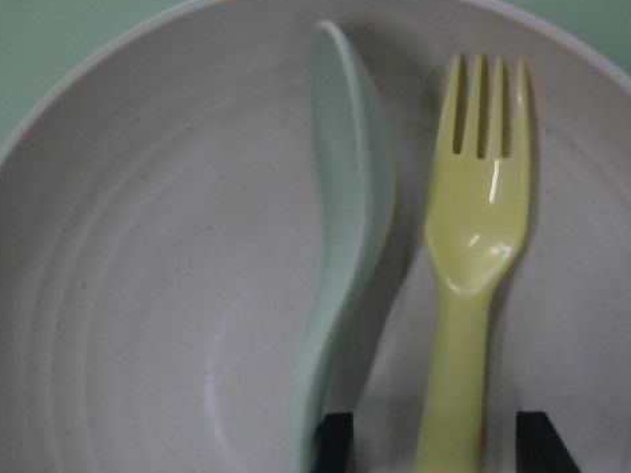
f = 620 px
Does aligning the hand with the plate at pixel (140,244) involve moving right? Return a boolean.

false

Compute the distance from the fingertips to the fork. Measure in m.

roughly 0.060 m

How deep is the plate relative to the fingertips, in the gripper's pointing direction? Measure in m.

roughly 0.010 m

